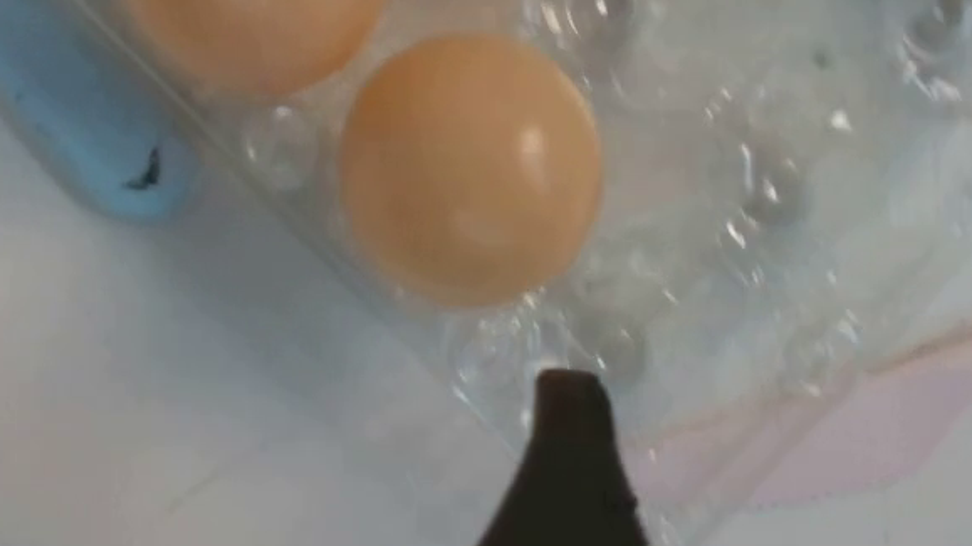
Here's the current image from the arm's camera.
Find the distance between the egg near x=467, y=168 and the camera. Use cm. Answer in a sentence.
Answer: From where the picture was taken, the egg near x=467, y=168 is about 16.1 centimeters away.
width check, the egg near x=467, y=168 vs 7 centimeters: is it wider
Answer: Nope
